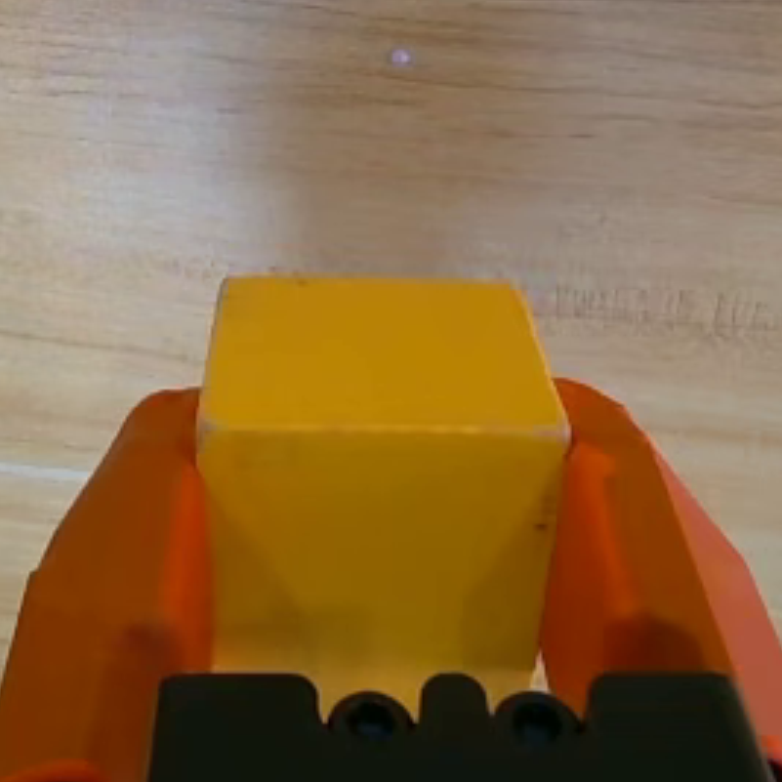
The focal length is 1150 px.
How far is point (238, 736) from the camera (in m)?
0.078
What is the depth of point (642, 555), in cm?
10.9
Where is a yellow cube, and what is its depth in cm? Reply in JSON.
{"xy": [385, 432], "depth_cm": 12.3}
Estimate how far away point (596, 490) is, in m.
0.118
